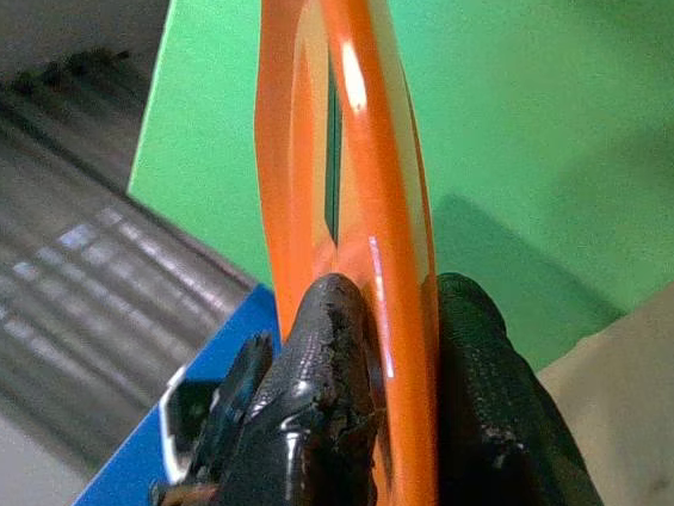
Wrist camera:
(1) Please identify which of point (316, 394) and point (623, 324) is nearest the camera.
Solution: point (316, 394)
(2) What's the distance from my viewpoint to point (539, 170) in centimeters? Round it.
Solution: 36 cm
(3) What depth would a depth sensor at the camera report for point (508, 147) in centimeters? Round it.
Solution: 36 cm
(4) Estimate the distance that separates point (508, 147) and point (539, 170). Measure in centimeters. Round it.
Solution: 3 cm
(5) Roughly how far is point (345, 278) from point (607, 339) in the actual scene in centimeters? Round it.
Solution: 41 cm
